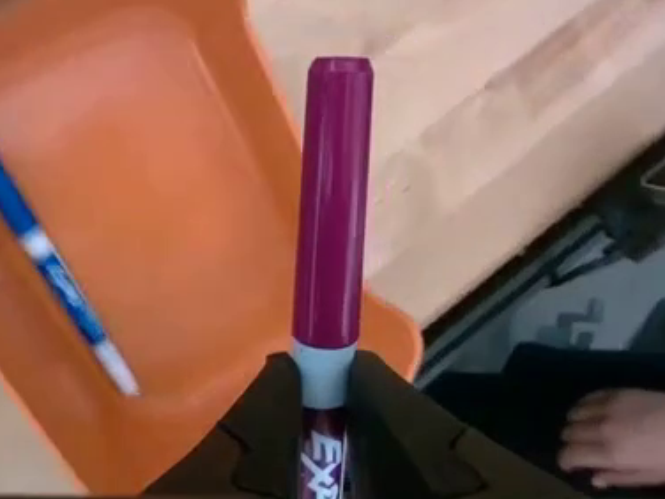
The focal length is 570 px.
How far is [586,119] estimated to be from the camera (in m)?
0.37

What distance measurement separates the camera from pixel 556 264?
1.213 ft

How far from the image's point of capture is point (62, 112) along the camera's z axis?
9.49 inches

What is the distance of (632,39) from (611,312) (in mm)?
164

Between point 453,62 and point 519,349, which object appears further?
point 519,349

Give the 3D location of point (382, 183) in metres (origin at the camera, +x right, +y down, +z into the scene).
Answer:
(0.026, -0.035, 0.318)

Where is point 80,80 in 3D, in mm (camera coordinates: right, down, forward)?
(-111, -75, 242)

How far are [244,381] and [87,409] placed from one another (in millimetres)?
79

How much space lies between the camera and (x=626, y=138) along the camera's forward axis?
383mm

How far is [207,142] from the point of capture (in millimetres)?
271

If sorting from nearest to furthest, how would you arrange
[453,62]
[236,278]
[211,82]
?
1. [211,82]
2. [236,278]
3. [453,62]

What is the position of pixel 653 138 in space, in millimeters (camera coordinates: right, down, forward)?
(197, -68, 390)

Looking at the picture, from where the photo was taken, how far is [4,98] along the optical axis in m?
0.23

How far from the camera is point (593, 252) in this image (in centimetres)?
37.1

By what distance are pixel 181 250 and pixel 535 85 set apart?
8.61 inches

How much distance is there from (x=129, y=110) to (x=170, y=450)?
6.27 inches

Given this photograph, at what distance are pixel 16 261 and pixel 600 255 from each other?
0.33 metres

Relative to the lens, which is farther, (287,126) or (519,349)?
(519,349)

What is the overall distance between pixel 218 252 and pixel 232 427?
21.9cm

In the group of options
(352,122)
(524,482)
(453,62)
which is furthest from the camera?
(453,62)

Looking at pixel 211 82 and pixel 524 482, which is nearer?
pixel 524 482

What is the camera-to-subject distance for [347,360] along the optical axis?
0.297 ft

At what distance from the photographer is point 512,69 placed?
336 millimetres
